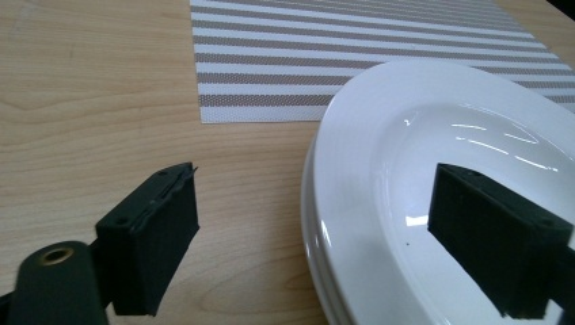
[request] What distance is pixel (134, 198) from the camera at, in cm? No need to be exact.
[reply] 7 cm
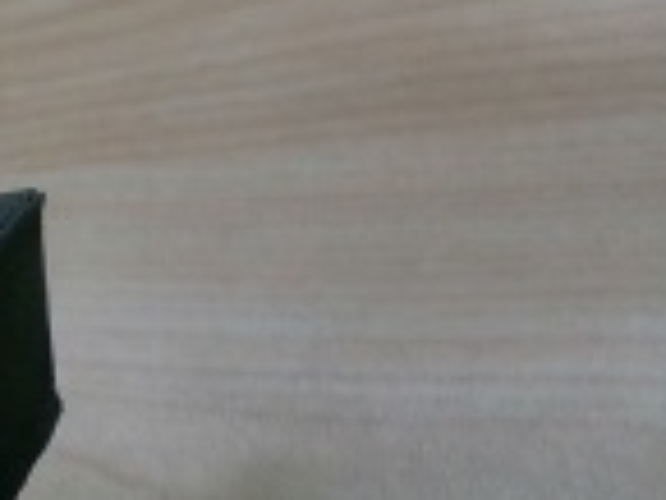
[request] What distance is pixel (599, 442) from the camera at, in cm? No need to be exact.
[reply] 11 cm
